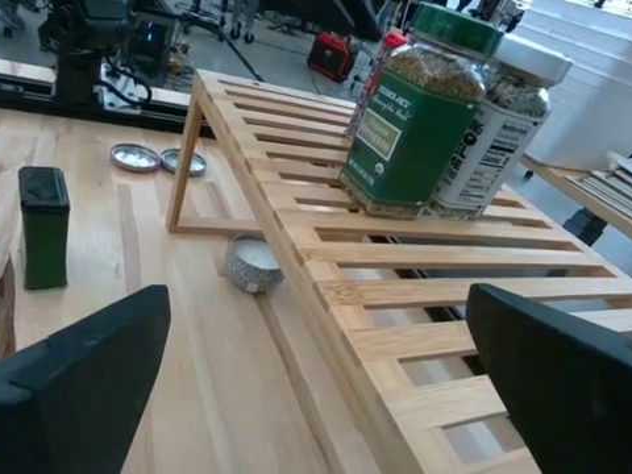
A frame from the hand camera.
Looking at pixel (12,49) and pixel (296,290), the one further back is pixel (12,49).
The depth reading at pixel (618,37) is 93.3 cm.
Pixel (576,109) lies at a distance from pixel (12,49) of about 273.9 cm.
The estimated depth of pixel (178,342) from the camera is 33.5 cm.
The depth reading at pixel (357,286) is 18.8 cm.
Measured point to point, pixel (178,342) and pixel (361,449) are 16.1 cm apart.
